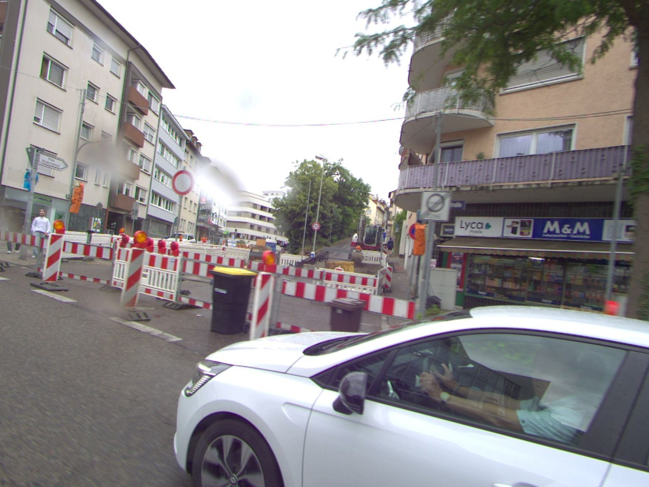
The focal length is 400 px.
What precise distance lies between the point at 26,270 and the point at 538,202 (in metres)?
16.0

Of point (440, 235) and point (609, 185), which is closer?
point (609, 185)

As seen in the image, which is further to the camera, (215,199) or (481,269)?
(215,199)

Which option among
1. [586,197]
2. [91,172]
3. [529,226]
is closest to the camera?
[586,197]

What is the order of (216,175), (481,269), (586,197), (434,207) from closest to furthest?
(434,207) < (586,197) < (481,269) < (216,175)

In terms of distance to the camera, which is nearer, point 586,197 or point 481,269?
point 586,197

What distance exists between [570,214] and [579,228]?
53 centimetres

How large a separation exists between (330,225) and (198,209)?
105 feet

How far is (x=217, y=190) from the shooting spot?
79303 millimetres

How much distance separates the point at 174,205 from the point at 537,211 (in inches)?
1777

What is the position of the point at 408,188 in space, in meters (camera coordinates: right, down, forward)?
(3.24, -2.04, 15.69)

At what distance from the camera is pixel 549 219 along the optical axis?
13.2 m

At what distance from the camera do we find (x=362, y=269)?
2880cm

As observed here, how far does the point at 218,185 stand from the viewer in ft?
258

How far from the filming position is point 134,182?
36111mm

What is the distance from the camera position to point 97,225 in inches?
1223

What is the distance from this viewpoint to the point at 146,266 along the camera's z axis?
28.4 feet

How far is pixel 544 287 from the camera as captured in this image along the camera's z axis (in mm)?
13270

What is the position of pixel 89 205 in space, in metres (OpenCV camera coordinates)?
(-18.28, -2.88, 30.61)

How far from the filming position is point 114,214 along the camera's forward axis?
3471 cm

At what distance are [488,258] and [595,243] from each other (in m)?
3.29

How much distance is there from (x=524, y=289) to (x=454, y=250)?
2.58 meters

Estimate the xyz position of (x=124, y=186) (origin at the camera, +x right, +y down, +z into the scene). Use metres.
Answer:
(-17.74, -4.84, 34.93)
